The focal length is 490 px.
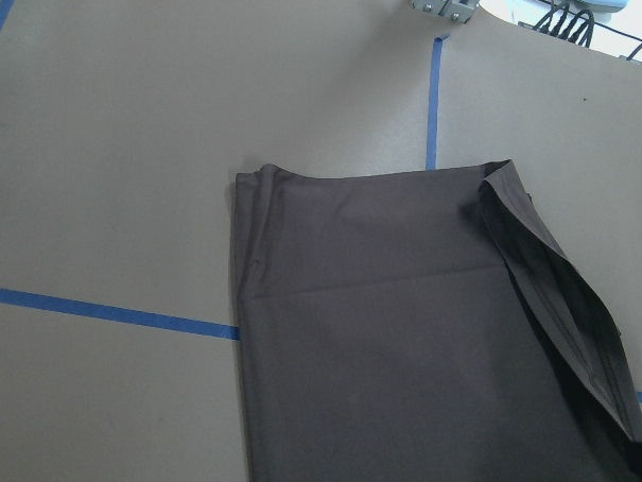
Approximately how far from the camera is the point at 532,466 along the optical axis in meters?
0.40

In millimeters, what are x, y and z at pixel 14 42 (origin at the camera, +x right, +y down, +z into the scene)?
(-258, -167, 415)

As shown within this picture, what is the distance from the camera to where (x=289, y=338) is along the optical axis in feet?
1.27

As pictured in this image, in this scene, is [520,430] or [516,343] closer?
[520,430]

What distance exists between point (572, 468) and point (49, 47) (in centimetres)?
56.6

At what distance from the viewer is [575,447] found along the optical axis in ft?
1.36

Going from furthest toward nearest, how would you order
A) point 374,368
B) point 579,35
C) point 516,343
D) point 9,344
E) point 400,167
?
point 579,35
point 400,167
point 516,343
point 374,368
point 9,344

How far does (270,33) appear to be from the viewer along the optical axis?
484 mm

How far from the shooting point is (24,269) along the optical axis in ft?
1.18

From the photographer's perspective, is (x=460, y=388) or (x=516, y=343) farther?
(x=516, y=343)

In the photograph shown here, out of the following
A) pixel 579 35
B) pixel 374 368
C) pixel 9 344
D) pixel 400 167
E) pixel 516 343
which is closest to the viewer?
pixel 9 344

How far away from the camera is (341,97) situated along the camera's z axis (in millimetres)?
480

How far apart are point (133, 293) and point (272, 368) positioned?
119mm

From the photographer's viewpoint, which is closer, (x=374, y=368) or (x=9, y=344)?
(x=9, y=344)

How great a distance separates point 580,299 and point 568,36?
0.41 m

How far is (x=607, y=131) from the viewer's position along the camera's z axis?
0.56 m

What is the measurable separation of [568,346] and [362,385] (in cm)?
19.8

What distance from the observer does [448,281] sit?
17.30 inches

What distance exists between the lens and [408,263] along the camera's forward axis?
1.429 feet

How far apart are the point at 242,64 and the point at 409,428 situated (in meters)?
0.35

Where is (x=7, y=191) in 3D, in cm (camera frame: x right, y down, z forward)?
(-23.8, -3.7, 37.5)

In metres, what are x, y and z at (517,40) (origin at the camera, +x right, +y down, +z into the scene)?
(0.226, -0.230, 0.568)

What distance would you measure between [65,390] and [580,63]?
2.054 feet
